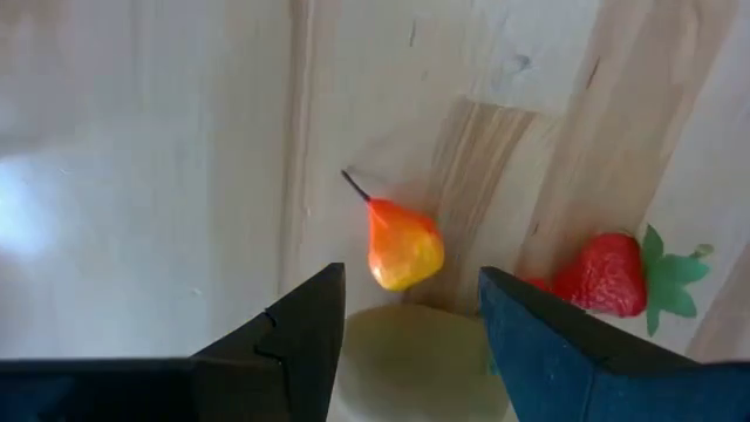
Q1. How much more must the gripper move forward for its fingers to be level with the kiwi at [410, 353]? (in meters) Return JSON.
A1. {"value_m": 0.010}

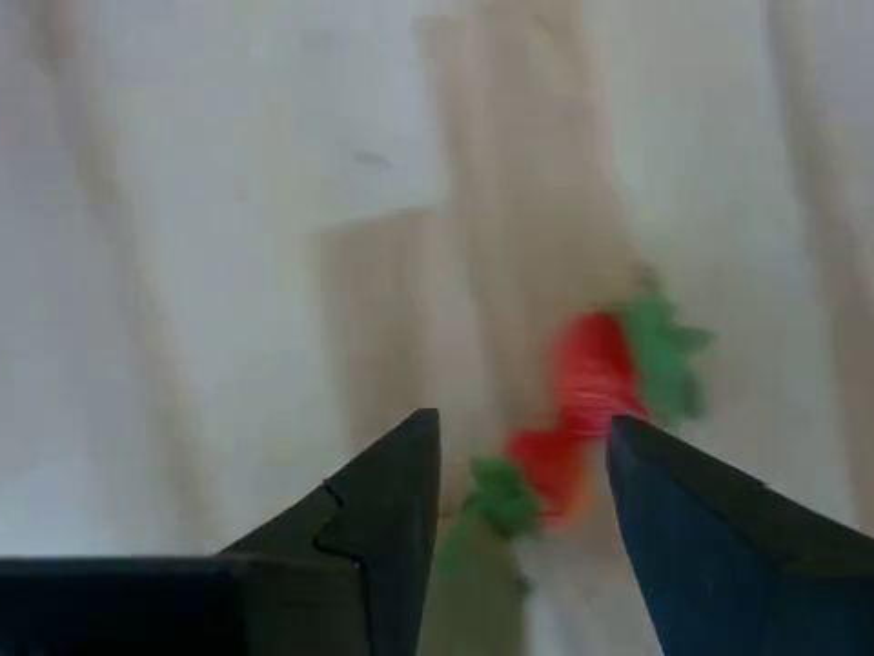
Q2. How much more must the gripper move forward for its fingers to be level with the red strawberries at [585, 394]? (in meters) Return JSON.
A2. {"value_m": 0.035}

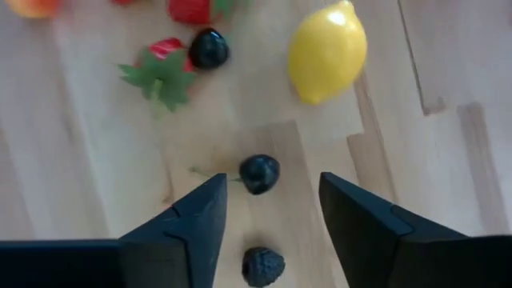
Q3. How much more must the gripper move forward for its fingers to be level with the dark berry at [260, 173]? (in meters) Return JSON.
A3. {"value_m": 0.040}

